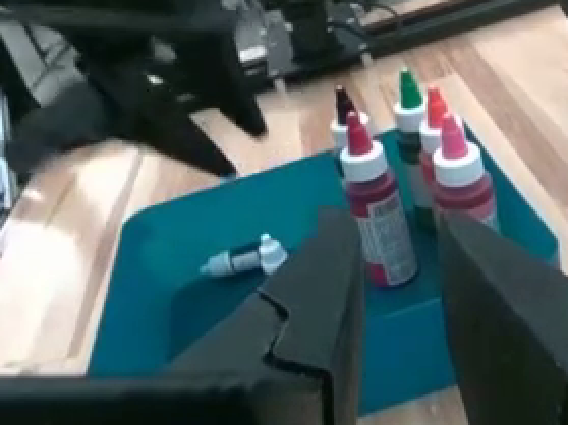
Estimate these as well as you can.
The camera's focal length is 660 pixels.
Question: Seen from the camera, does reaching the cap at (459, 159) from its left put the hand between the bottle at (367, 175) and the cap at (459, 159)?
Answer: yes

Question: Which piece, right or left, would the bottle at (367, 175) land in if the picture were sliced top to bottom at a point between the cap at (459, 159) and the bottle at (367, 175)?
Answer: left

